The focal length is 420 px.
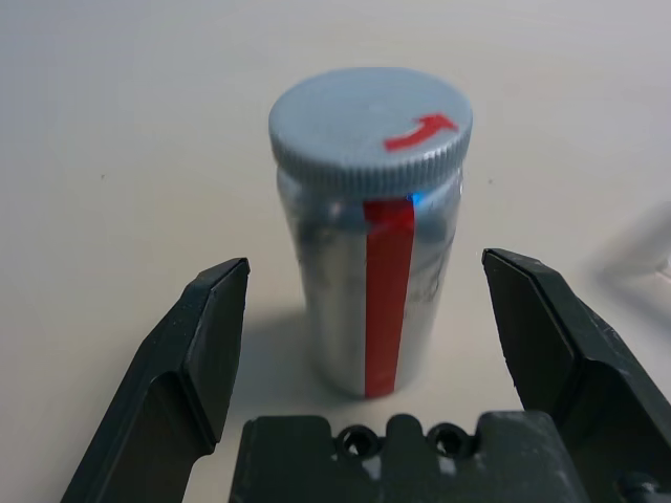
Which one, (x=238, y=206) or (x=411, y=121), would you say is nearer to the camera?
(x=411, y=121)

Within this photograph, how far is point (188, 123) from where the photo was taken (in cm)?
30.8

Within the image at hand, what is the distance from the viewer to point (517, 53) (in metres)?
0.393

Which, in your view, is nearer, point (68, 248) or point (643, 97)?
point (68, 248)

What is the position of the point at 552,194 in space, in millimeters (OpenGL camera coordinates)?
(131, 36, -252)

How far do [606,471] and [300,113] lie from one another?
95 millimetres

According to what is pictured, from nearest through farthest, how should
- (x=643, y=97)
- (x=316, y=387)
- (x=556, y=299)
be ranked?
(x=556, y=299) < (x=316, y=387) < (x=643, y=97)

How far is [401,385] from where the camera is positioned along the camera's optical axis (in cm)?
16.5

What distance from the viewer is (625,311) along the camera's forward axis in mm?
191

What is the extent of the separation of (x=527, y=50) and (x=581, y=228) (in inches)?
9.97

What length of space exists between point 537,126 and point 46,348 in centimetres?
33.3

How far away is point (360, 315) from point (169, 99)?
11.63 inches

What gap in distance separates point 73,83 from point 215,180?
0.209 m

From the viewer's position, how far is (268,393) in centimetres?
16.5

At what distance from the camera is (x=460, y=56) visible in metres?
0.389

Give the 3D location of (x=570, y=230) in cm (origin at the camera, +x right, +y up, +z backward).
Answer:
(13.0, 1.3, -23.0)

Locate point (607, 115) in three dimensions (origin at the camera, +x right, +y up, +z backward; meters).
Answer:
(0.207, 0.106, -0.316)

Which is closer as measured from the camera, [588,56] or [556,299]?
[556,299]

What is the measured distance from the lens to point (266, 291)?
20.0 cm

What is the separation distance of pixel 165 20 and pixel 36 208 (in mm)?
323

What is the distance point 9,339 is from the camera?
7.14 inches

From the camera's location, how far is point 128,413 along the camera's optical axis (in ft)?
0.220

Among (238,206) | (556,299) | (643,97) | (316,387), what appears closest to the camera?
(556,299)
